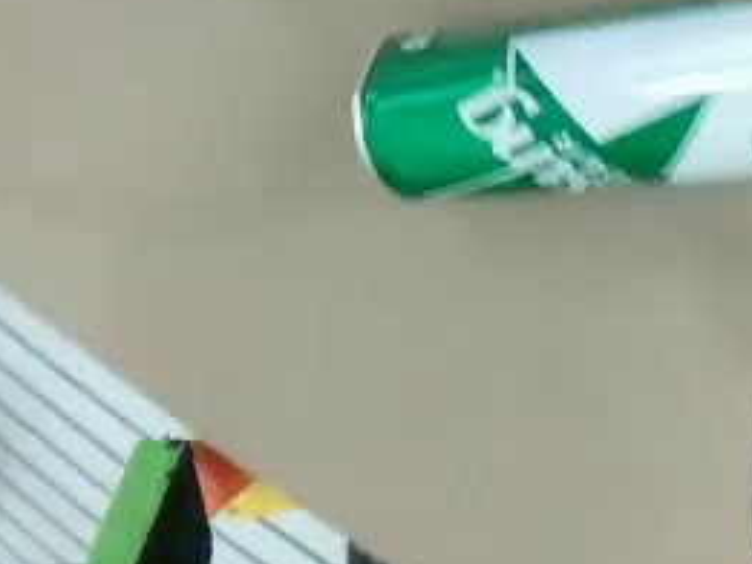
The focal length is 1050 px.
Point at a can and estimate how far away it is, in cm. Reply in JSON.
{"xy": [710, 87], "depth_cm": 23.4}
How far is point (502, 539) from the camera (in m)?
0.324
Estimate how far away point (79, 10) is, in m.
0.380
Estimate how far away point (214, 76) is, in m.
0.354
